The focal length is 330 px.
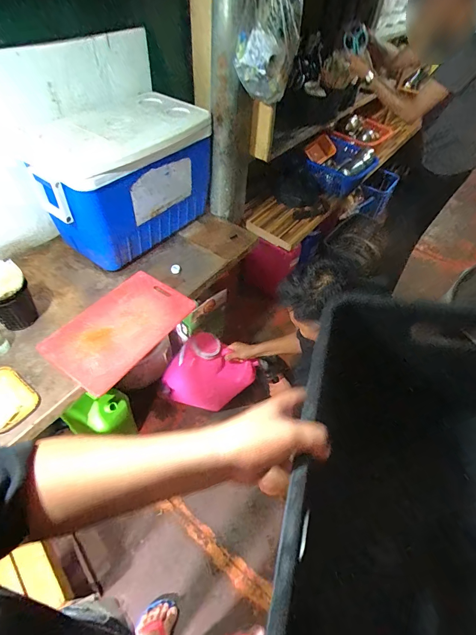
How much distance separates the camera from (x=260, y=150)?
56.06 inches

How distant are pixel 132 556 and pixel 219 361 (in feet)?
2.625

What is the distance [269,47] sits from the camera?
104.2 cm

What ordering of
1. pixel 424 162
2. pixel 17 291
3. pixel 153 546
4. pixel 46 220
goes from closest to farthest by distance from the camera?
1. pixel 17 291
2. pixel 46 220
3. pixel 153 546
4. pixel 424 162

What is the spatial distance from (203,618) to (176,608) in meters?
0.103

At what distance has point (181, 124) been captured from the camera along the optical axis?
1110 millimetres

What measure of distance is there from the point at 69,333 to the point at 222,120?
0.923m

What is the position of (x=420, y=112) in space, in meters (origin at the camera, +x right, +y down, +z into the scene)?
(0.797, -0.894, 1.462)

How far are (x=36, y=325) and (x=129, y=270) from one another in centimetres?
35.7

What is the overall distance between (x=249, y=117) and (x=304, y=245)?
94.3 cm

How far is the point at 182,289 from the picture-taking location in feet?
3.991

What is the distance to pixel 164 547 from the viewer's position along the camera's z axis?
4.255 ft

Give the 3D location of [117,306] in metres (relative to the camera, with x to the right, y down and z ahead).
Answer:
(-0.399, -0.036, 1.109)

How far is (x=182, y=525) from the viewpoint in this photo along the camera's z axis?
134.1 centimetres

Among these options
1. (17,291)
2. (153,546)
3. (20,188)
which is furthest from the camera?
(153,546)

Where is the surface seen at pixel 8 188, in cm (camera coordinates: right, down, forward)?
(-73.0, -41.0, 106.5)

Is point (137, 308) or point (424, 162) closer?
point (137, 308)

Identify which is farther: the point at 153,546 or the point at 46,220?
the point at 153,546

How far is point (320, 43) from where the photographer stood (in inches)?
66.43

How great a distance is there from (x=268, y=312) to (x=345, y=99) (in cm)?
120.9

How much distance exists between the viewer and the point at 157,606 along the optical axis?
116.5 centimetres

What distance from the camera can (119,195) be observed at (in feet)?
3.441

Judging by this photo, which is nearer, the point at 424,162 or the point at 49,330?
the point at 49,330
